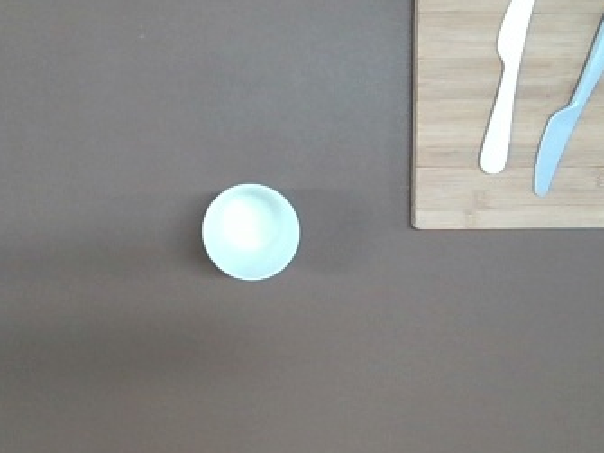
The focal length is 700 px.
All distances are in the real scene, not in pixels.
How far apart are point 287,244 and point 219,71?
0.554 ft

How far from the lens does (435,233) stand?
64.1 cm

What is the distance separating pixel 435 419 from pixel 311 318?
0.153 m

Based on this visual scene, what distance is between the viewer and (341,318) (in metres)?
0.645

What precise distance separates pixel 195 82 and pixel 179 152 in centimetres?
6.4

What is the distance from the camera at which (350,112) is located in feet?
2.047

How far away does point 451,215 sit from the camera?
626 mm

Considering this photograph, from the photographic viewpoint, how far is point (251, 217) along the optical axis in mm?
594

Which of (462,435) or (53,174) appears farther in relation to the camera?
(462,435)

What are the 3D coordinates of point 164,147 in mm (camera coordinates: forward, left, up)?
(616, 123, 71)

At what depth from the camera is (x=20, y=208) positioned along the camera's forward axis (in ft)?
2.012

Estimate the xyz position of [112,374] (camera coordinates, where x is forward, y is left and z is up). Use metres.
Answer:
(0.636, 0.176, -0.137)

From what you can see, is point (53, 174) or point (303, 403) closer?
point (53, 174)

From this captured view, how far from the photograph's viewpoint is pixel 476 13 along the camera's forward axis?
1.992 feet

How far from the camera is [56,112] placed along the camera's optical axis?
60.6cm

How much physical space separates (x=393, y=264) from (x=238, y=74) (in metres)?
0.220

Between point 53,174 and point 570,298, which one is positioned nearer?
point 53,174

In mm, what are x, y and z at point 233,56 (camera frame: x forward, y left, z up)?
(611, 61, 149)

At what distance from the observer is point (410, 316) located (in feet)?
2.129

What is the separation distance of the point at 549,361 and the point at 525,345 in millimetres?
28

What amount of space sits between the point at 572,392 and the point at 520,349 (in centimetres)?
6.6
